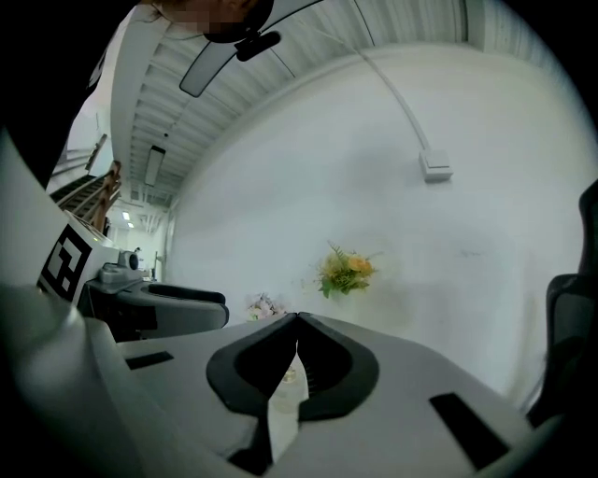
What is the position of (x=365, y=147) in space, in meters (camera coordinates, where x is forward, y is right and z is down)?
(0.438, 0.245, -0.348)

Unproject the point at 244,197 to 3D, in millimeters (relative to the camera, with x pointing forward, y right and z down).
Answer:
(787, -330, -257)

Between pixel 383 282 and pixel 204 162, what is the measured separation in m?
2.161

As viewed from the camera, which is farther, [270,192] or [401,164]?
[270,192]

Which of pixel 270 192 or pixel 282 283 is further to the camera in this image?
pixel 270 192

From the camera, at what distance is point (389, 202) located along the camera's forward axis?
0.385 meters

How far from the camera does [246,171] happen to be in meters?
0.826

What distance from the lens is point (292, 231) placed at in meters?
0.565

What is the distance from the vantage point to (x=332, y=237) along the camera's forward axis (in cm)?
47.3

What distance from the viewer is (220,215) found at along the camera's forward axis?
36.77 inches

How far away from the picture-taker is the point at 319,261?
489mm

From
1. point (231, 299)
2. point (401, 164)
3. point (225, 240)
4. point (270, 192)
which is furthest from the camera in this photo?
point (225, 240)

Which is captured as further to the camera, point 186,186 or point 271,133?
point 186,186

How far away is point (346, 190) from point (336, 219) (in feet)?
0.358

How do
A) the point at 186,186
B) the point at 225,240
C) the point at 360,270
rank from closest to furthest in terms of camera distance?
the point at 360,270
the point at 225,240
the point at 186,186

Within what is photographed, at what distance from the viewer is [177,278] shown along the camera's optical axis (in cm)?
146.3

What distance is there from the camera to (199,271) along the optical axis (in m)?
1.043

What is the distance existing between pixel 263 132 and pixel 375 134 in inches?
29.53

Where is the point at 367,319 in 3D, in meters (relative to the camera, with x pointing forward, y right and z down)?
(0.373, 0.208, 0.243)

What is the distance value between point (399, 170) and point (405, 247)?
25.0 centimetres

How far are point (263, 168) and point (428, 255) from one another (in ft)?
2.744

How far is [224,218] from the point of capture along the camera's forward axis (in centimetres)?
88.6

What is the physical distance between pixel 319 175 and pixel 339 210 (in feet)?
0.593
